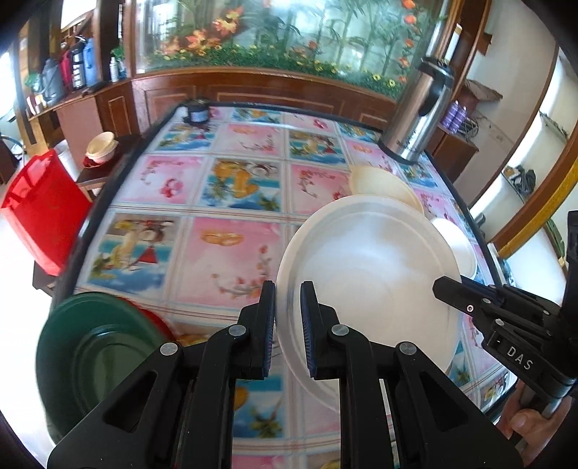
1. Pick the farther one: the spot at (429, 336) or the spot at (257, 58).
the spot at (257, 58)
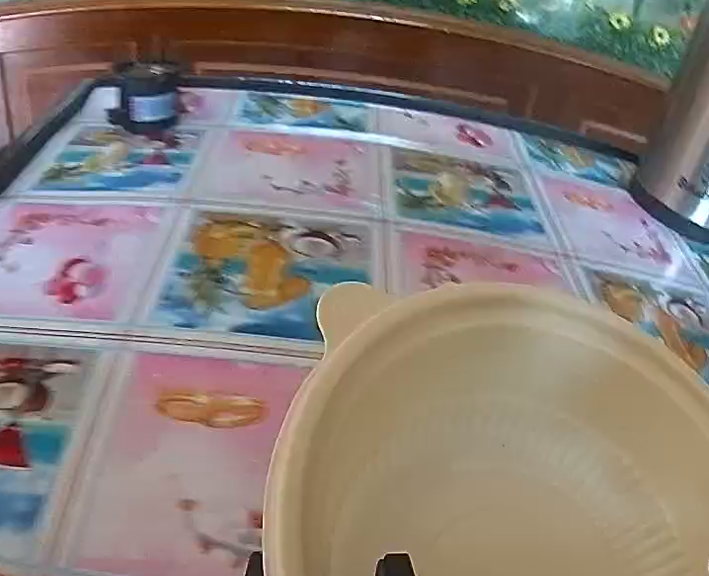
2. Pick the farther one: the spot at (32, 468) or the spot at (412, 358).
the spot at (32, 468)
